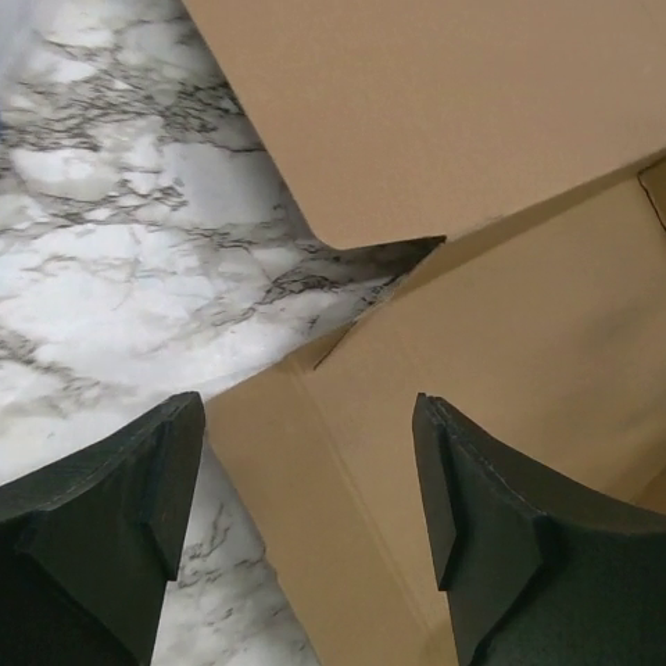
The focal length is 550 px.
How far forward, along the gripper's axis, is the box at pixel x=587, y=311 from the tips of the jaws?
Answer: 15.7 cm
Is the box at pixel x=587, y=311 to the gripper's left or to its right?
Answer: Right
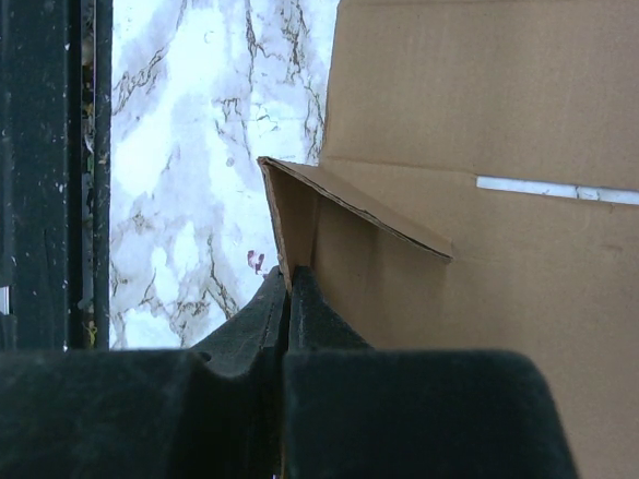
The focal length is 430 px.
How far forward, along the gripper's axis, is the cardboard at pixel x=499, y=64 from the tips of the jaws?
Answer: 5.5 cm
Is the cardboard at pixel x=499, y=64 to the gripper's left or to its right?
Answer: Right
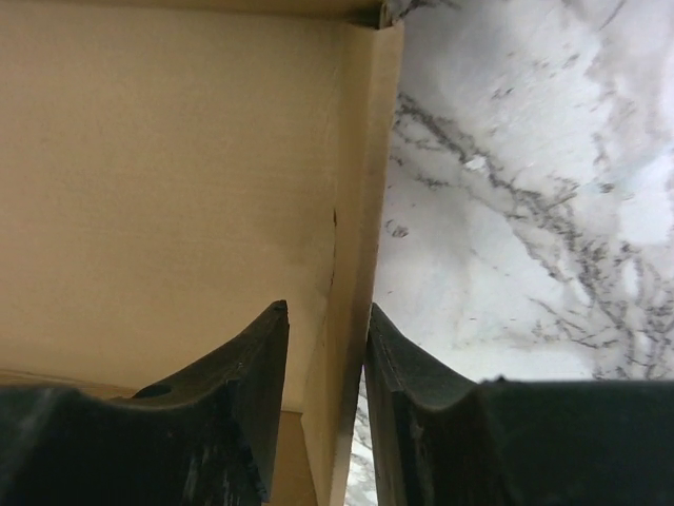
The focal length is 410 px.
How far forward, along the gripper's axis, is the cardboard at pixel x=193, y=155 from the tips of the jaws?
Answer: 4.2 cm
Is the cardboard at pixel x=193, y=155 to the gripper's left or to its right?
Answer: Left
